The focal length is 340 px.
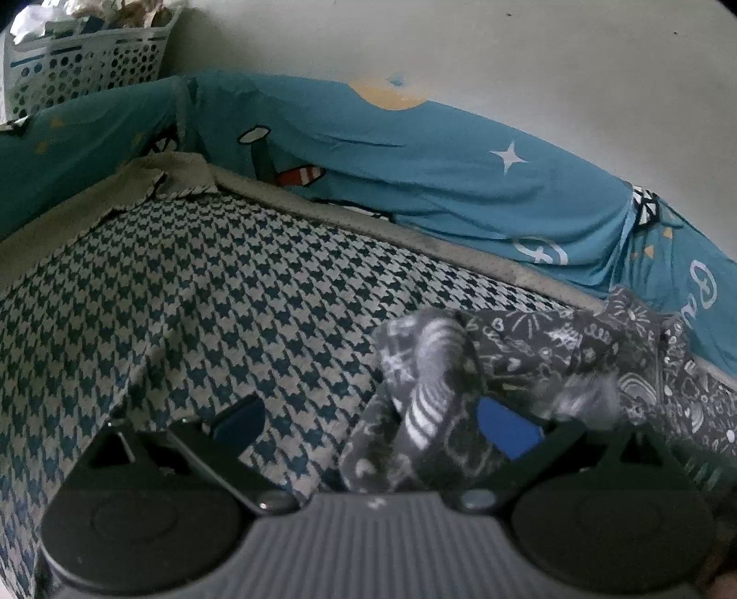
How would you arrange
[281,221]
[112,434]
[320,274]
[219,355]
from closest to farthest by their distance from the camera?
[112,434]
[219,355]
[320,274]
[281,221]

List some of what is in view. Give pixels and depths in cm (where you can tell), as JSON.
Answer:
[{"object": "perforated plastic basket", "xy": [88, 60]}, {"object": "houndstooth bed cover", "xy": [207, 300], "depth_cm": 27.3}, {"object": "soft grey doodle-print garment", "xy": [461, 369]}]

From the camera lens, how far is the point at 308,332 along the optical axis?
0.278m

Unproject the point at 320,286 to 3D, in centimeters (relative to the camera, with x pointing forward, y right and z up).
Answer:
(32.0, -5.2, 2.7)

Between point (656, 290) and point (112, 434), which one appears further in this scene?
point (656, 290)

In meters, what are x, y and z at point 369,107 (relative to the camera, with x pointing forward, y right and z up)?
(0.392, -0.009, 0.275)

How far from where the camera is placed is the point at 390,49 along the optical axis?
0.395 metres

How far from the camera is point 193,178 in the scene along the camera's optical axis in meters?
0.401

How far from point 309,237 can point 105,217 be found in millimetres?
275

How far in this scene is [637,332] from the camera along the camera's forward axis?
0.305 m

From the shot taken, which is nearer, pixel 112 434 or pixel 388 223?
pixel 112 434

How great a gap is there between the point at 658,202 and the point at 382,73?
0.447 m

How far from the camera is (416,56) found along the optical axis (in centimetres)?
39.3

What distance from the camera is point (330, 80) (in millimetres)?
443

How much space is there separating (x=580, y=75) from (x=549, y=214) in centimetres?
23.3

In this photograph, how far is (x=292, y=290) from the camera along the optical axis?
0.307m

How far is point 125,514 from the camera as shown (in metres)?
0.044

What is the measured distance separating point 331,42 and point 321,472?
56.4 cm
